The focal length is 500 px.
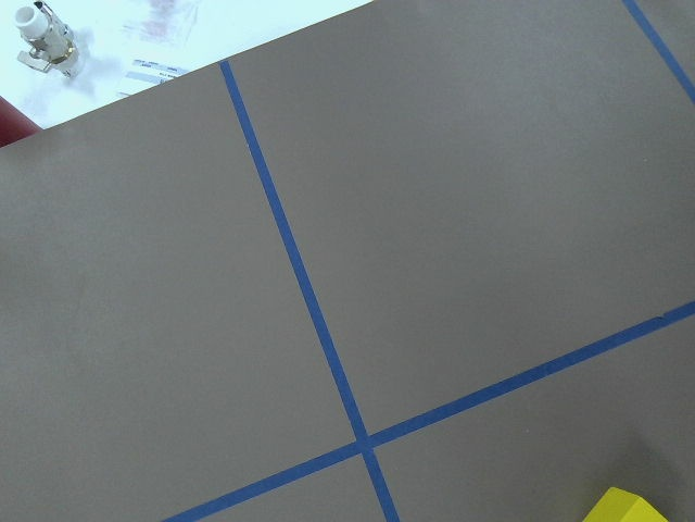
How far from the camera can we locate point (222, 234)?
478mm

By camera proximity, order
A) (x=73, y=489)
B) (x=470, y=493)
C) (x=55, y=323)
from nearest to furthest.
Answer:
(x=470, y=493), (x=73, y=489), (x=55, y=323)

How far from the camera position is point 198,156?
1.647 feet

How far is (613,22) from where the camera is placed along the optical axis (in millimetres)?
501

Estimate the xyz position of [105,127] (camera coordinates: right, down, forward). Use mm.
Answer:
(-249, -140, 520)

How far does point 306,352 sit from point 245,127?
23.3cm

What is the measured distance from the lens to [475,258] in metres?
0.450

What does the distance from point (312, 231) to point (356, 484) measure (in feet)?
0.729

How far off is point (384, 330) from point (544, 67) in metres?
0.302

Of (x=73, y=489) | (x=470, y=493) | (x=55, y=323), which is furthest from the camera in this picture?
(x=55, y=323)

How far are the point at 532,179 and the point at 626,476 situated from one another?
0.849 ft

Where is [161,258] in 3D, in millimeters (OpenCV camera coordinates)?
(-176, -5, 477)

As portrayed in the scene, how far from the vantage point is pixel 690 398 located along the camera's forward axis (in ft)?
1.329

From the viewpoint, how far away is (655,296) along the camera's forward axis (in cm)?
42.8

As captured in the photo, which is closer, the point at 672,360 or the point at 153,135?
the point at 672,360

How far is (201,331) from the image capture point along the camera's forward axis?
0.455 m

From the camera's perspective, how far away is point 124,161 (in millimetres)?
508

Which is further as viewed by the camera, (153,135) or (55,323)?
(153,135)

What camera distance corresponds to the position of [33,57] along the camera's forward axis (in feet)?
2.096

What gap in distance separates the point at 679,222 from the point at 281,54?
0.412 m

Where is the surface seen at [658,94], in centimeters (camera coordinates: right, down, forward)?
(29.5, -16.0, 47.7)

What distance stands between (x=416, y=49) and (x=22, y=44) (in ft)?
1.786

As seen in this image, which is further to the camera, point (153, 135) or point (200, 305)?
point (153, 135)
